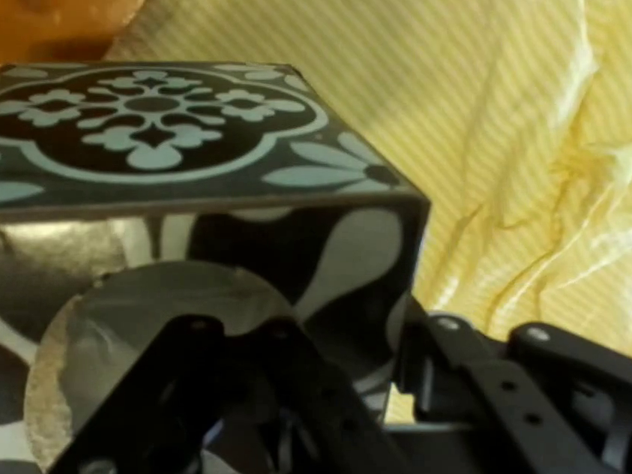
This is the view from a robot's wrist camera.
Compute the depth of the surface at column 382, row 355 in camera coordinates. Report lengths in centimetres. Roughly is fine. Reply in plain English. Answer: The camera is separated from the surface at column 382, row 355 by 15 cm.
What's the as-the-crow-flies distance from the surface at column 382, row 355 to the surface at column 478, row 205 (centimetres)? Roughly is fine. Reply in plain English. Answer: The estimated distance from the surface at column 478, row 205 to the surface at column 382, row 355 is 27 cm.
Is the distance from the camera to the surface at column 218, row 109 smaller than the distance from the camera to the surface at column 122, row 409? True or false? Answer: false
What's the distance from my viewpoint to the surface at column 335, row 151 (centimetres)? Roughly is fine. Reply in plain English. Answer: Looking through the camera, the surface at column 335, row 151 is about 14 cm away.
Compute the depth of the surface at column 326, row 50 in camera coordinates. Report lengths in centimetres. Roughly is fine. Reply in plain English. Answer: The surface at column 326, row 50 has a depth from the camera of 33 cm.
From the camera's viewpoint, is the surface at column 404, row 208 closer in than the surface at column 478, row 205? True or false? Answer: true
